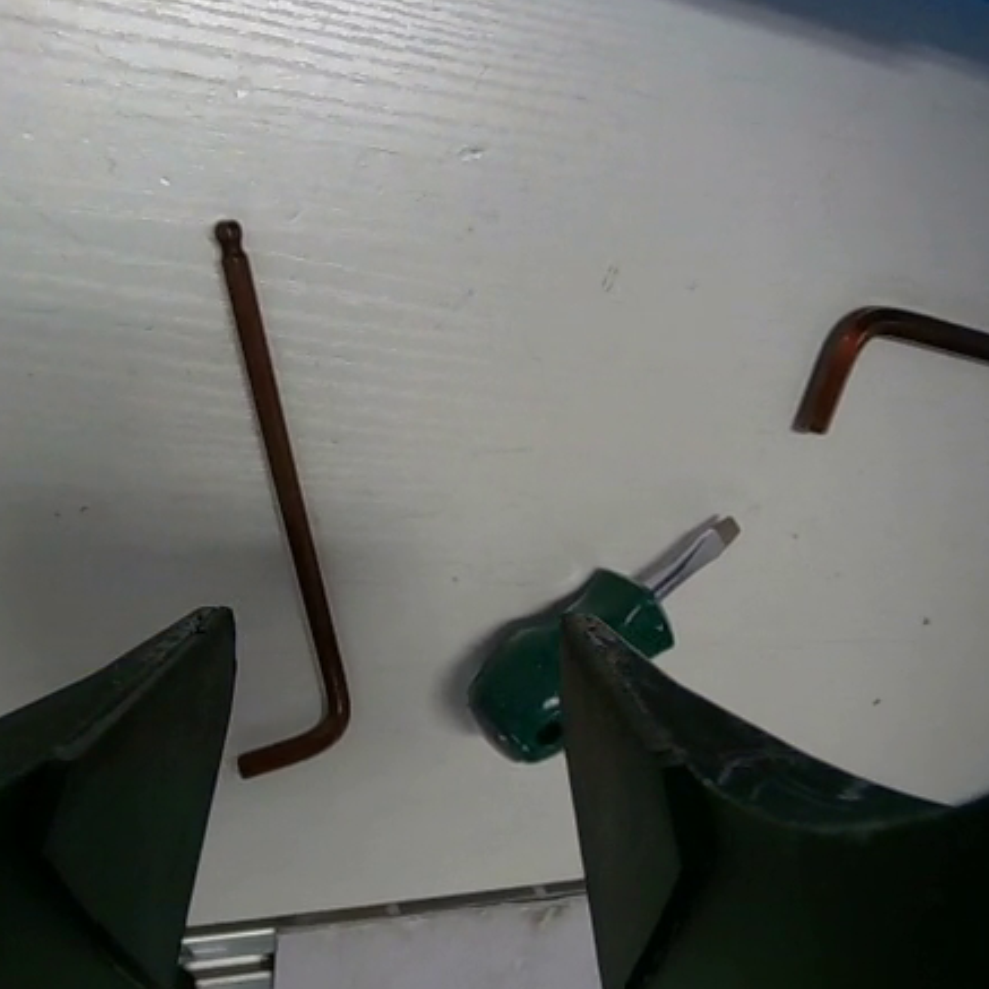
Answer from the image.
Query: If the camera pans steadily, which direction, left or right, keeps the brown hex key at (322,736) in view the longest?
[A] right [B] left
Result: B
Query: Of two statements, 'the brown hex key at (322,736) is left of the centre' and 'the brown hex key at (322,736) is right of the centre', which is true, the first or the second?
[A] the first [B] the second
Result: A
